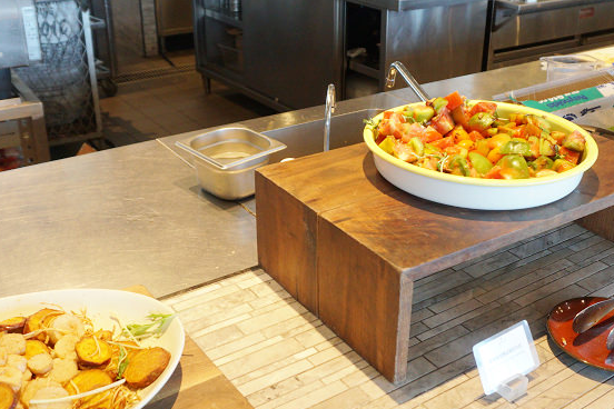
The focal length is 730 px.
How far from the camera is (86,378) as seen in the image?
907mm

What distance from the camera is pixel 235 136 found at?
1.76 m

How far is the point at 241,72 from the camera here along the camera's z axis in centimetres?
494

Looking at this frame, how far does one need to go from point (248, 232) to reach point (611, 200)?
70 cm

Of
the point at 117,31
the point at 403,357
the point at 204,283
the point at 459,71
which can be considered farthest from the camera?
the point at 117,31

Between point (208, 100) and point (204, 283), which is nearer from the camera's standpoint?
point (204, 283)

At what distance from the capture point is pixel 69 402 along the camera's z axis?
86 cm

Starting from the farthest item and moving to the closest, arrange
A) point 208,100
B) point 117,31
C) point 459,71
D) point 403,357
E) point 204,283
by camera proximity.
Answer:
1. point 117,31
2. point 208,100
3. point 459,71
4. point 204,283
5. point 403,357

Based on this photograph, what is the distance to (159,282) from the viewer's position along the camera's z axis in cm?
131

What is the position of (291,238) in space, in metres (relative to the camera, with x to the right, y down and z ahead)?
(-0.02, 0.06, 1.20)

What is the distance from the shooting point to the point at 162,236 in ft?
4.82

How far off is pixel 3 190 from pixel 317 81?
266cm

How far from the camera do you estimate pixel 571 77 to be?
7.33ft

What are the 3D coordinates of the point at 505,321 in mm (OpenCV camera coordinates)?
(336, 198, 1212)

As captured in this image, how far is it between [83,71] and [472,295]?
3272mm

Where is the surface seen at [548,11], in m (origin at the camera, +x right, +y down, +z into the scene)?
(1.39, -1.11, 4.09)

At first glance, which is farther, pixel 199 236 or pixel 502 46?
pixel 502 46

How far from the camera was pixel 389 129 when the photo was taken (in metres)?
1.23

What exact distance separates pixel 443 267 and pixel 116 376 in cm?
45

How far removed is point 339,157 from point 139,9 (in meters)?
5.25

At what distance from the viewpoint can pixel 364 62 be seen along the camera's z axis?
389 cm

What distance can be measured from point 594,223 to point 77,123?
334 cm

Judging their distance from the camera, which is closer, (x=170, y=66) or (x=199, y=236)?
(x=199, y=236)
